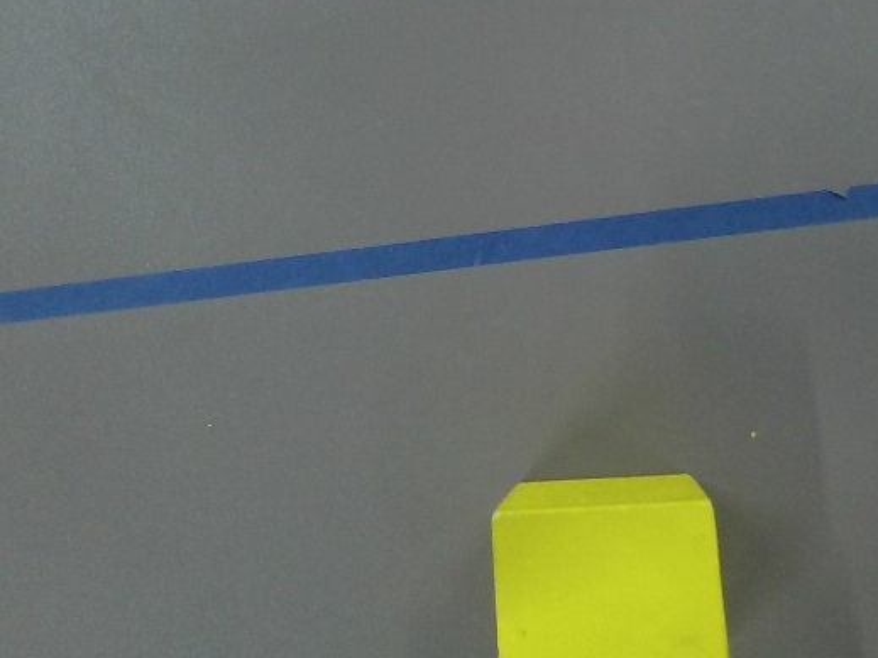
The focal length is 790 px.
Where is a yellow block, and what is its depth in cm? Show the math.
Position in the image: (606, 572)
Edge pixels: (494, 576), (717, 565)
Size in pixels = sqrt((717 - 494)^2 + (576 - 565)^2) = 223 px
Real size: about 4.8 cm
Distance from the camera = focal length * real size / size in pixels = 790 * 4.8 / 223 = 17.0 cm
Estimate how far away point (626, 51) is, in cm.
24.0
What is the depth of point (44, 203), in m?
0.25
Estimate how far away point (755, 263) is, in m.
0.23
